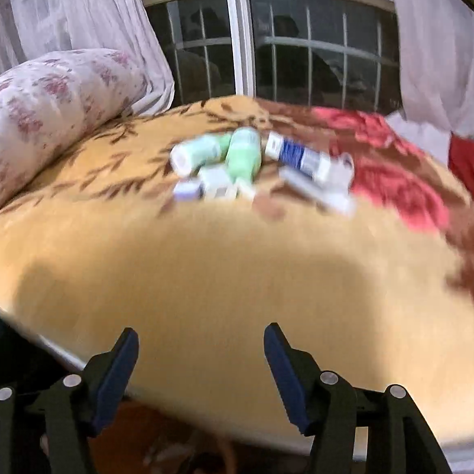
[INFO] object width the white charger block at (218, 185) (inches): 1.5
